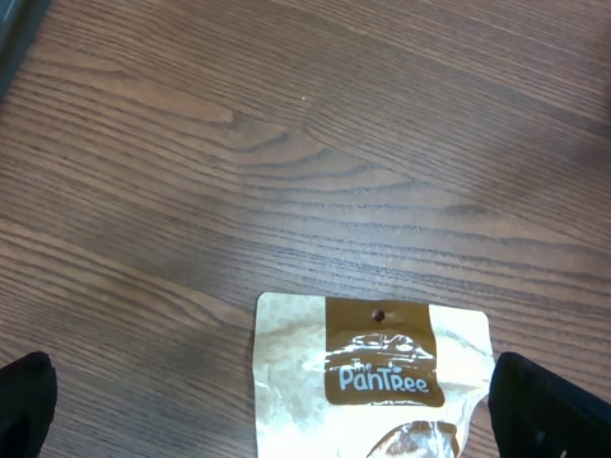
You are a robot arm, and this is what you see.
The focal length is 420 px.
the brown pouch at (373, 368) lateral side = right
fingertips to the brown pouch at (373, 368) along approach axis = 11.4 cm
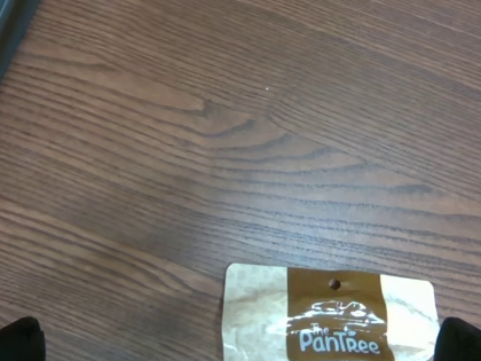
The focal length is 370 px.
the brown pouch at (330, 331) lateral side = right
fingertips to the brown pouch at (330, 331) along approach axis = 11.4 cm
